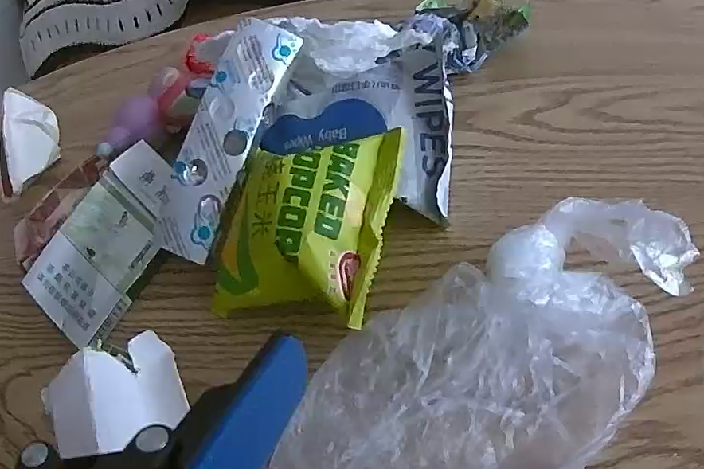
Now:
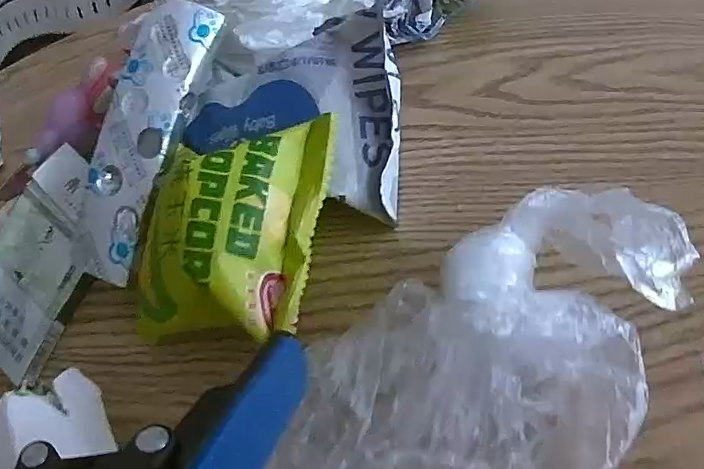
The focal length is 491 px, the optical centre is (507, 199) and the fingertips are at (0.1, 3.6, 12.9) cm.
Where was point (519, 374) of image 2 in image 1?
[550, 338]
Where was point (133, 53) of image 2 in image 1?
[219, 66]
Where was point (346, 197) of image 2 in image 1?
[407, 200]
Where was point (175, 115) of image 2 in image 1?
[258, 121]
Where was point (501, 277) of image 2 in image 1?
[538, 262]
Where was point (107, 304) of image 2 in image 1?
[175, 284]
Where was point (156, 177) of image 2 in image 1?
[238, 172]
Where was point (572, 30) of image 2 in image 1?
[598, 69]
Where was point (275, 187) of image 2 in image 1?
[354, 184]
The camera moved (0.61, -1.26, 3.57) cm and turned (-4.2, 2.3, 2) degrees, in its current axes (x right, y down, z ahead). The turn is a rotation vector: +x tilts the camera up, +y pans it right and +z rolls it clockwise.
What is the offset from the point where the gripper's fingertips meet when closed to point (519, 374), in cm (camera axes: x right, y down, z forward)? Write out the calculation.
Same point in image 1: (550, 338)
Lens distortion: small
Corrected for the turn = (550, 338) rotated by (4.2, -2.3, -2) degrees = (534, 298)
Shift in y = 298 - 374 = -76 px
Pixels from centre = 298 - 199 = 99 px
Depth = (focal length * move down - pixels from centre * move ahead) / shift = (491 * (-1.26) - 99 * 3.57) / (-76) = (-618.66 - 353.43) / (-76) = -972.09 / (-76) = 12.8 cm
Right of the camera ≈ 0.3 cm
Down from the camera ≈ 4.8 cm
Offset = (right, down, depth) - fingertips = (0.3, 4.8, 12.8) - (0.1, 3.6, 12.9) = (0.2, 1.2, -0.1) cm
Between the fingers? maybe
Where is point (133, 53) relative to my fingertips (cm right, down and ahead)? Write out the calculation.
Same point in image 1: (219, 66)
Lens distortion: too large to triangulate
Depth by eye ≈ 14.3 cm
Right of the camera ≈ -14.5 cm
Down from the camera ≈ -5.7 cm
Offset = (right, down, depth) - fingertips = (-14.5, -5.7, 14.3) - (0.1, 3.6, 12.9) = (-14.6, -9.3, 1.4) cm
Between the fingers? no
